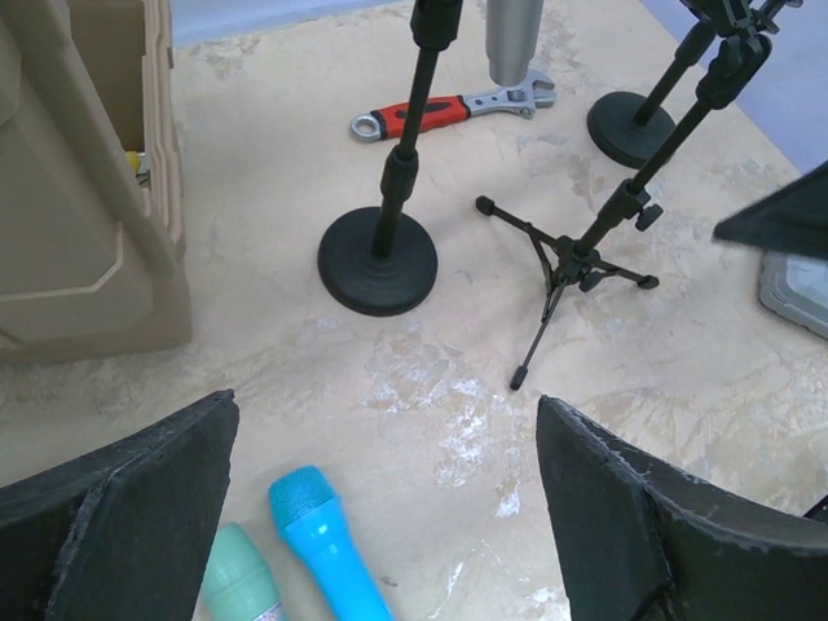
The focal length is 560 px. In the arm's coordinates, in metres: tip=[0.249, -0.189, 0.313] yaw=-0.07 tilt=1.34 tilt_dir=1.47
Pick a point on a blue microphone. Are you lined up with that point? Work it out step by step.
Blue microphone: pixel (307, 514)
Going straight down, the gripper lands at: (340, 529)
Error right in the image: about -0.023 m
Error up in the image: about 0.008 m
Image right, in the arm's axes = (cos(yaw), sin(yaw)) = (cos(-0.07), sin(-0.07)) = (0.998, -0.070)
Image up, in the arm's axes = (-sin(yaw), cos(yaw)) = (0.070, 0.998)
Move = error right * image right + error up * image up = -0.023 * (0.998, -0.070) + 0.008 * (0.070, 0.998) = (-0.022, 0.010) m
New position = tip + move = (0.249, -0.189) + (-0.022, 0.010) = (0.227, -0.179) m
Length of the move = sqrt((-0.022)^2 + 0.010^2) = 0.024 m
Lined up (within 0.02 m)? 0.024 >= 0.02, so no
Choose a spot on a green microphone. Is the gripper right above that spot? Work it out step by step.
Green microphone: pixel (238, 591)
Going straight down, the gripper lands at: (340, 529)
Error right in the image: about -0.061 m
Error up in the image: about -0.038 m
Image right, in the arm's axes = (cos(yaw), sin(yaw)) = (cos(-0.07), sin(-0.07)) = (0.998, -0.070)
Image up, in the arm's axes = (-sin(yaw), cos(yaw)) = (0.070, 0.998)
Move = error right * image right + error up * image up = -0.061 * (0.998, -0.070) + (-0.038) * (0.070, 0.998) = (-0.064, -0.034) m
New position = tip + move = (0.249, -0.189) + (-0.064, -0.034) = (0.185, -0.223) m
Length of the move = sqrt((-0.064)^2 + (-0.034)^2) = 0.072 m
Lined up (within 0.02 m)? 0.072 >= 0.02, so no
